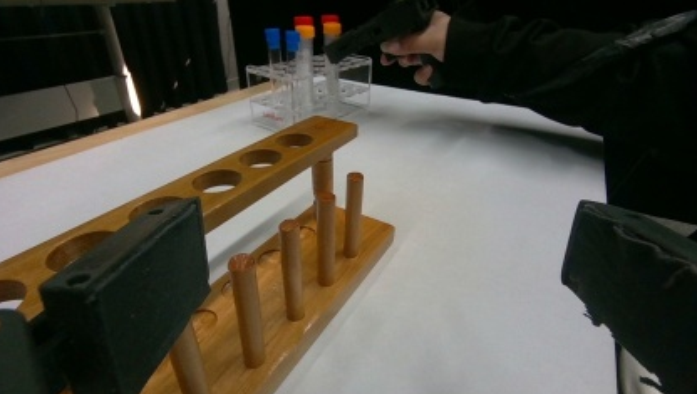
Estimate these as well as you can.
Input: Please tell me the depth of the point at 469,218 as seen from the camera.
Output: It's about 30.1 cm away.
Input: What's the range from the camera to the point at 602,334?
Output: 20.3 cm.
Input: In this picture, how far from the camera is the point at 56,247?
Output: That's 12.6 cm.
